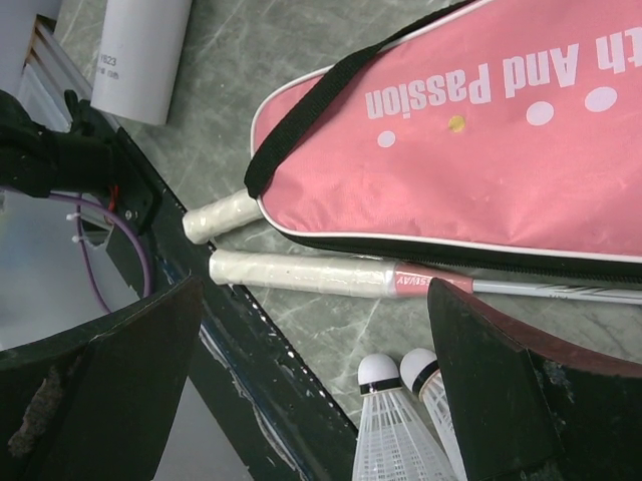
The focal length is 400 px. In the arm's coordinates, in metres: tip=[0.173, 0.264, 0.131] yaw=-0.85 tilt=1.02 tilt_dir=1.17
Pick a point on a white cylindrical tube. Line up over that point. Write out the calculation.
White cylindrical tube: at (143, 30)
Spot straight below the gripper: (420, 270)
Error right in the image ~ -0.222 m
Error up in the image ~ 0.193 m
Image right, in the arm's axes = (cos(yaw), sin(yaw)) = (cos(-0.85), sin(-0.85)) = (0.660, -0.751)
Image up, in the arm's axes = (-sin(yaw), cos(yaw)) = (0.751, 0.660)
Move = error right * image right + error up * image up = -0.222 * (0.660, -0.751) + 0.193 * (0.751, 0.660) = (-0.002, 0.294) m
New position = tip + move = (0.173, 0.264) + (-0.002, 0.294) = (0.171, 0.558) m
Length of the move = sqrt((-0.002)**2 + 0.294**2) = 0.294 m
Lined up to begin with (within 0.02 m)? 0.294 >= 0.02, so no
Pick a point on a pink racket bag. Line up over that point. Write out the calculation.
Pink racket bag: at (473, 139)
Spot straight below the gripper: (420, 270)
Error right in the image ~ 0.035 m
Error up in the image ~ 0.069 m
Image right, in the arm's axes = (cos(yaw), sin(yaw)) = (cos(-0.85), sin(-0.85)) = (0.660, -0.751)
Image up, in the arm's axes = (-sin(yaw), cos(yaw)) = (0.751, 0.660)
Move = error right * image right + error up * image up = 0.035 * (0.660, -0.751) + 0.069 * (0.751, 0.660) = (0.075, 0.019) m
New position = tip + move = (0.173, 0.264) + (0.075, 0.019) = (0.248, 0.283) m
Length of the move = sqrt(0.075**2 + 0.019**2) = 0.077 m
Lined up to begin with (within 0.02 m)? 0.077 >= 0.02, so no
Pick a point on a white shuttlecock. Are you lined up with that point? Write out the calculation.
White shuttlecock: at (397, 448)
Spot straight below the gripper: (420, 270)
Error right in the image ~ -0.005 m
Error up in the image ~ -0.098 m
Image right, in the arm's axes = (cos(yaw), sin(yaw)) = (cos(-0.85), sin(-0.85)) = (0.660, -0.751)
Image up, in the arm's axes = (-sin(yaw), cos(yaw)) = (0.751, 0.660)
Move = error right * image right + error up * image up = -0.005 * (0.660, -0.751) + (-0.098) * (0.751, 0.660) = (-0.077, -0.061) m
New position = tip + move = (0.173, 0.264) + (-0.077, -0.061) = (0.096, 0.203) m
Length of the move = sqrt((-0.077)**2 + (-0.061)**2) = 0.098 m
Lined up (within 0.02 m)? 0.098 >= 0.02, so no
